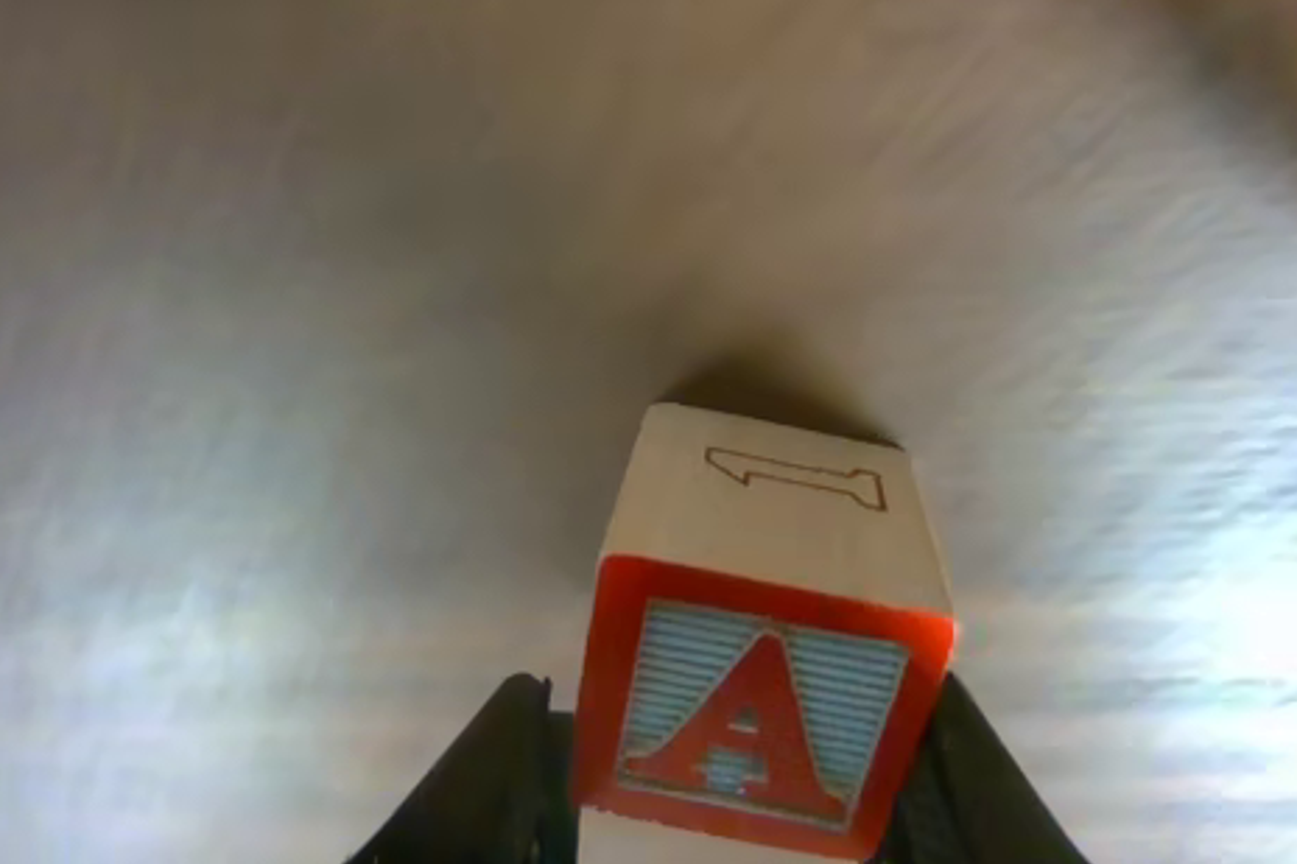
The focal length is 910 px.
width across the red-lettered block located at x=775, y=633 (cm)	2.9
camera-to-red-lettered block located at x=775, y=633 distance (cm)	7.3
